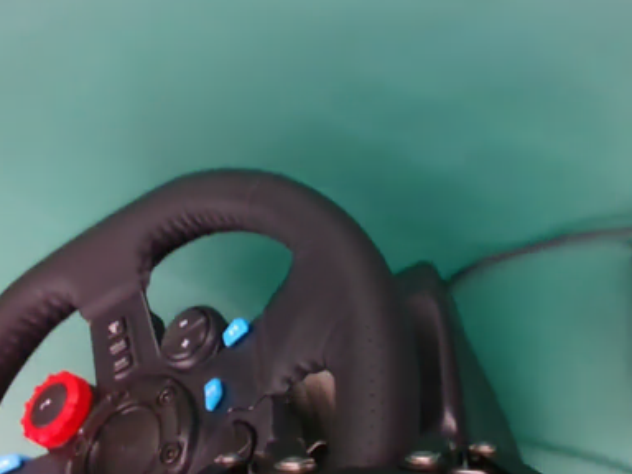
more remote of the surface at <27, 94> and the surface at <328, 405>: The surface at <27, 94>
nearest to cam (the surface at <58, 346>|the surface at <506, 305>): The surface at <506, 305>
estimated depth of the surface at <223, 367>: 32.3 centimeters
